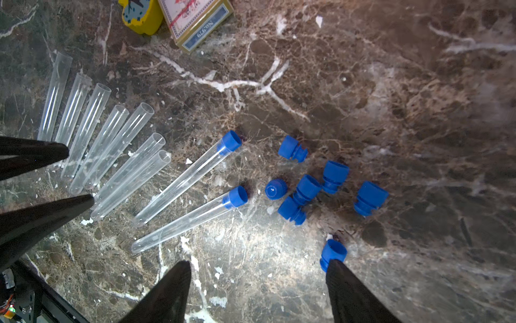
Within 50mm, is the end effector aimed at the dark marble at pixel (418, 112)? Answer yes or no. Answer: no
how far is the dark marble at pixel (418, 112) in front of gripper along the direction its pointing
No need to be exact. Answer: 0.06m
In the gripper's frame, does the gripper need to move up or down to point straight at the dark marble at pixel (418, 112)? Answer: up
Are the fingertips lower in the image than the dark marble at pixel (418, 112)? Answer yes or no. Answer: yes
